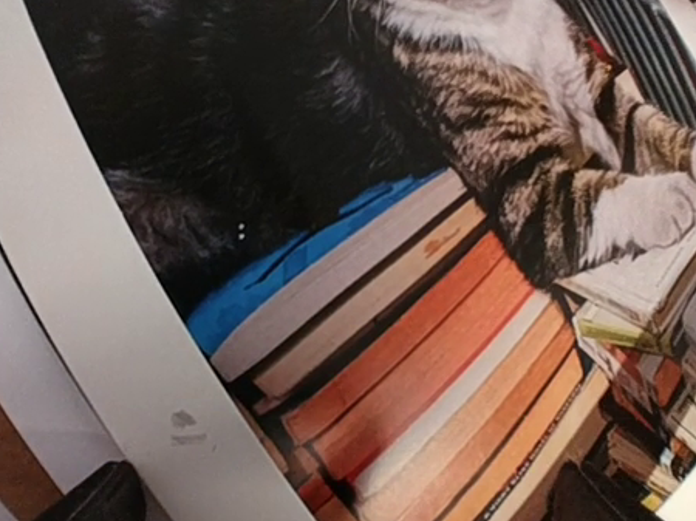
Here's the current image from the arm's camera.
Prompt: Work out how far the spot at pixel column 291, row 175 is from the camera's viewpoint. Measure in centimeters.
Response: Approx. 12.1 centimeters.

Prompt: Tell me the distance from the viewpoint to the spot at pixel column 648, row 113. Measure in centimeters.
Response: Approx. 19.1 centimeters.

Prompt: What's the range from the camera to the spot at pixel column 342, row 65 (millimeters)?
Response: Approx. 130 millimeters.

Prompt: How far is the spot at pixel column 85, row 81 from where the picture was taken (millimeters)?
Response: Approx. 101 millimeters.

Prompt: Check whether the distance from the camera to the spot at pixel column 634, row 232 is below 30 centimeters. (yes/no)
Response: Yes.

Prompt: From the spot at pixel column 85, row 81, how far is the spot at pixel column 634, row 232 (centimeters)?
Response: Approx. 18.3 centimeters.

